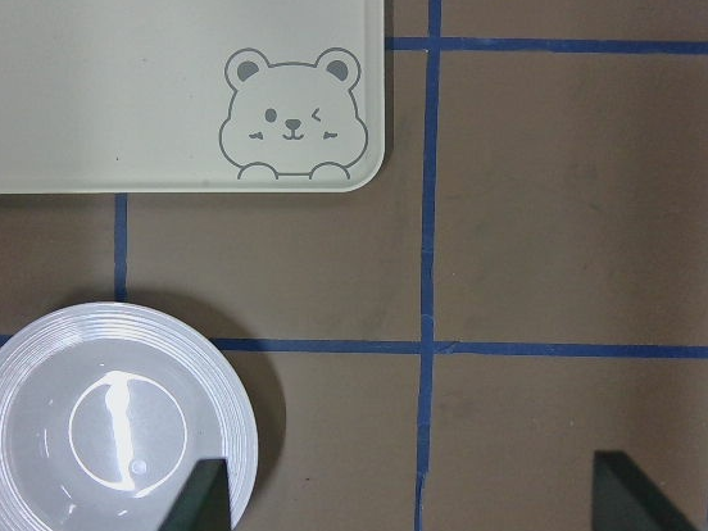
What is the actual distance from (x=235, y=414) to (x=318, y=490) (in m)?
0.10

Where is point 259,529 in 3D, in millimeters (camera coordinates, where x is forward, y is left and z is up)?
(495, 77, -216)

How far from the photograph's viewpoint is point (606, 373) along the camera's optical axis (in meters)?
0.48

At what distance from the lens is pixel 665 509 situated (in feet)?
0.38

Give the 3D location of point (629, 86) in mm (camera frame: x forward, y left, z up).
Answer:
(456, -213, 139)

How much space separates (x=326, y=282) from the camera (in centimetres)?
47.5

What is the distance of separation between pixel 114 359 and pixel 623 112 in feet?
1.45

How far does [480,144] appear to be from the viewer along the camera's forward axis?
18.21 inches

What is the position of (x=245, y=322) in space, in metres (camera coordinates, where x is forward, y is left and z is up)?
(0.480, 0.087, -0.046)

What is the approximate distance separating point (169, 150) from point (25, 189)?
0.12 m

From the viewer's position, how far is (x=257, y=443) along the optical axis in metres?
0.46

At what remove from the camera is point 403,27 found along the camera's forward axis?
456mm

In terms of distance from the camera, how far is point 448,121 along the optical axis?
0.46 m

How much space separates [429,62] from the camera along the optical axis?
0.46m

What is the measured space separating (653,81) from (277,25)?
29.4 cm

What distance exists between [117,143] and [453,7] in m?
0.28

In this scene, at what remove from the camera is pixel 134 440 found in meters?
0.49
